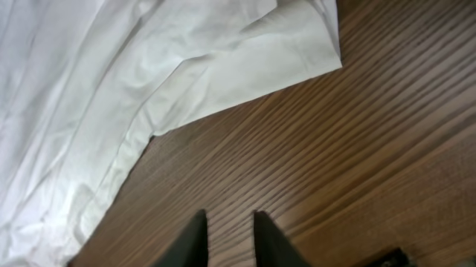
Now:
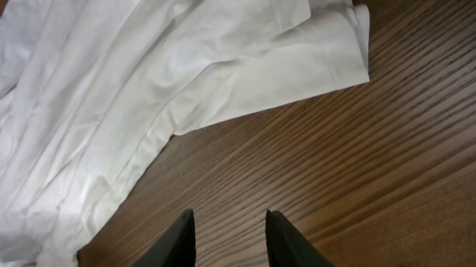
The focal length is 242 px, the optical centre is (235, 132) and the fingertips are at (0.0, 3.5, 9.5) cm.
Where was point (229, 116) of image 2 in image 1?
[207, 113]
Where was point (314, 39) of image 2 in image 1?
[284, 28]
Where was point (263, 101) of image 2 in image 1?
[240, 94]
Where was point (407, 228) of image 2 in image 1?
[391, 210]
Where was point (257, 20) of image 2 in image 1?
[224, 12]
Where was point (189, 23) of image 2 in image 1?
[155, 20]
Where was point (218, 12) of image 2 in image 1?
[184, 7]
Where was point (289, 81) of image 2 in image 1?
[263, 72]
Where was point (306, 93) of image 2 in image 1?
[281, 84]
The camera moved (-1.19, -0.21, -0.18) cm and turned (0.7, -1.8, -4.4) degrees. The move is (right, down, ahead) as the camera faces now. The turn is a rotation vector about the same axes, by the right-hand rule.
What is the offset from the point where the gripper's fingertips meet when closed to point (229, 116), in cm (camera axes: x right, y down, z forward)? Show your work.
In image 1: (207, 113)
Lens distortion: small
Without the rotation = (207, 113) rotated by (-0.7, 1.8, 4.4) degrees = (216, 114)
Parallax in x = 216 − 229 = -13 px
Pixels from centre = 216 − 235 = -19 px
Depth = (focal length × move right − pixels from centre × move ahead) ÷ parallax = (242 × (-1.19) − (-19) × (-0.18)) ÷ (-13) = (-287.98 − 3.42) ÷ (-13) = -291.4 ÷ (-13) = 22.4 cm
Right of the camera = (x − centre x) × depth ÷ focal length = (229 − 235) × 22.4 ÷ 242 = -0.6 cm
Down from the camera = (y − centre y) × depth ÷ focal length = (116 − 132) × 22.4 ÷ 242 = -1.5 cm
Offset = (right, down, depth) − fingertips = (-0.6, -1.5, 22.4) − (0.0, 3.5, 9.5) = (-0.6, -5.0, 12.9) cm
Between the fingers? no
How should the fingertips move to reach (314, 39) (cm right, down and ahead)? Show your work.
In image 1: (284, 28)
Lens distortion: small
Without the rotation = (284, 28) rotated by (-0.7, 1.8, 4.4) degrees = (299, 35)
Parallax in x = 299 − 314 = -15 px
Pixels from centre = 299 − 235 = 64 px
Depth = (focal length × move right − pixels from centre × move ahead) ÷ parallax = (242 × (-1.19) − 64 × (-0.18)) ÷ (-15) = (-287.98 − (-11.52)) ÷ (-15) = -276.46 ÷ (-15) = 18.4 cm
Right of the camera = (x − centre x) × depth ÷ focal length = (314 − 235) × 18.4 ÷ 242 = 6.0 cm
Down from the camera = (y − centre y) × depth ÷ focal length = (39 − 132) × 18.4 ÷ 242 = -7.1 cm
Offset = (right, down, depth) − fingertips = (6.0, -7.1, 18.4) − (0.0, 3.5, 9.5) = (6.0, -10.6, 8.9) cm
Between the fingers? no
